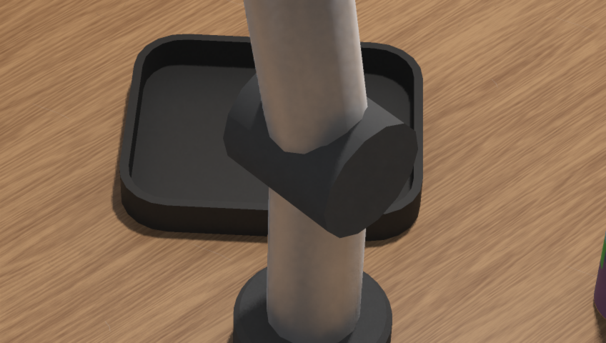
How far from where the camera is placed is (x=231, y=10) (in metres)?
1.60

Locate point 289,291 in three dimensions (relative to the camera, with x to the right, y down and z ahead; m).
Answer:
(-0.008, 0.074, 1.288)

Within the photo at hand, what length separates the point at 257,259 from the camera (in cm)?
141.7

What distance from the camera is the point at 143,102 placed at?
4.979ft

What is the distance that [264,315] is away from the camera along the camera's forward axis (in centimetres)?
133.6

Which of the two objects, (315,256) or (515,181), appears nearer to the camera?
(315,256)

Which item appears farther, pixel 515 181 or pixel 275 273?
pixel 515 181

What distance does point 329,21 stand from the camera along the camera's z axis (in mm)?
1108

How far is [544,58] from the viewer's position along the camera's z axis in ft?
5.14

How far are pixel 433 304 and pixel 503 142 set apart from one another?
0.545 feet

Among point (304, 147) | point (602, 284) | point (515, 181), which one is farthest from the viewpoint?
point (515, 181)

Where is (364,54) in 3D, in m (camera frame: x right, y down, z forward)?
(0.046, -0.086, 1.536)

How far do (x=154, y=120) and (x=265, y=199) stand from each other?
0.366ft

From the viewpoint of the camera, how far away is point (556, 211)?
1.46 meters

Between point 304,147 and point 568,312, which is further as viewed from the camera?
point 568,312

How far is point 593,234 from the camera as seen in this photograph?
1.44 m

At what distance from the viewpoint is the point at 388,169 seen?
3.995ft

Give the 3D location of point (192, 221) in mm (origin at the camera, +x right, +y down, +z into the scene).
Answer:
(-76, 34, 1425)

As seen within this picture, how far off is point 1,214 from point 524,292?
1.191 ft

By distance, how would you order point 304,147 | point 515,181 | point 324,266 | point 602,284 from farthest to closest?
point 515,181 → point 602,284 → point 324,266 → point 304,147

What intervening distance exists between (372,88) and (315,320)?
283 millimetres

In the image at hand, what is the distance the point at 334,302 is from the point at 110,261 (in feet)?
0.64

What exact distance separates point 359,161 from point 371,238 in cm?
24.9
